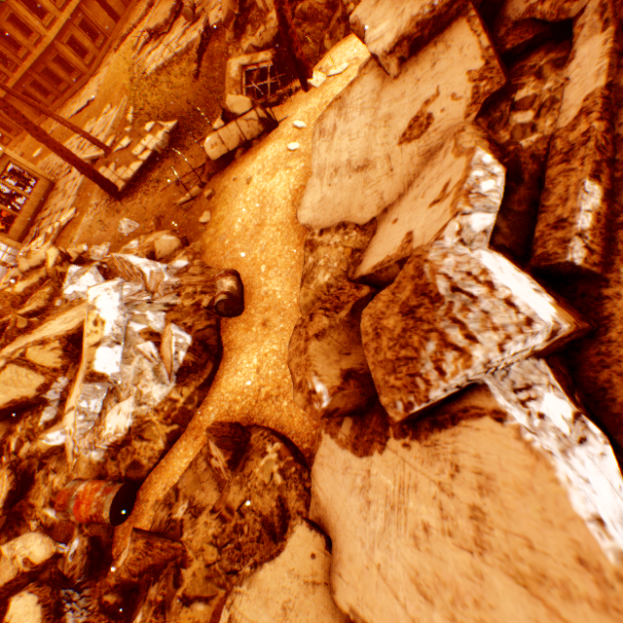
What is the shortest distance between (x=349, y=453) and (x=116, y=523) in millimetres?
3680

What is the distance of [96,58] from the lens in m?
28.1

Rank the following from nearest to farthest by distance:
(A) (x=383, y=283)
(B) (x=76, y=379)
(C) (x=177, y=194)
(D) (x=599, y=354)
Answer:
(D) (x=599, y=354), (A) (x=383, y=283), (B) (x=76, y=379), (C) (x=177, y=194)

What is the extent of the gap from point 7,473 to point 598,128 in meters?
9.56

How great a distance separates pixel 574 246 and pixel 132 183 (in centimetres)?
1477

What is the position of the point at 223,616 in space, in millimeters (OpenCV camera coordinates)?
(-780, 2702, 2758)

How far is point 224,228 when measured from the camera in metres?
7.38

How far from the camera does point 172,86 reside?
13562 millimetres

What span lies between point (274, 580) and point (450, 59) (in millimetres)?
6169

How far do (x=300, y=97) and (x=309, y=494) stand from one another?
901 centimetres

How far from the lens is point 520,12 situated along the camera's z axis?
12.6ft

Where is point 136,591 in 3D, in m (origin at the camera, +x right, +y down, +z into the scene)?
(-2.29, 3.66, 4.08)

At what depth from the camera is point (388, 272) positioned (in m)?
3.62

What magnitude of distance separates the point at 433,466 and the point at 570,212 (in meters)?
2.47

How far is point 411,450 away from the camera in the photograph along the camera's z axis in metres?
2.62

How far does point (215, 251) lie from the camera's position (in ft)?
24.0

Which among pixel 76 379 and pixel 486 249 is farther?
pixel 76 379

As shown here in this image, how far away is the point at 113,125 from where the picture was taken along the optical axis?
60.7ft

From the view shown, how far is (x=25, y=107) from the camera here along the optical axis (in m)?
31.7

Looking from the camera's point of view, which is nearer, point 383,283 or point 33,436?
point 383,283

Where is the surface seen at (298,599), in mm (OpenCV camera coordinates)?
(-117, 2570, 2783)

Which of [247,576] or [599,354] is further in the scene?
[247,576]

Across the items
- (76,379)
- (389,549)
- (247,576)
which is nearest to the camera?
(389,549)
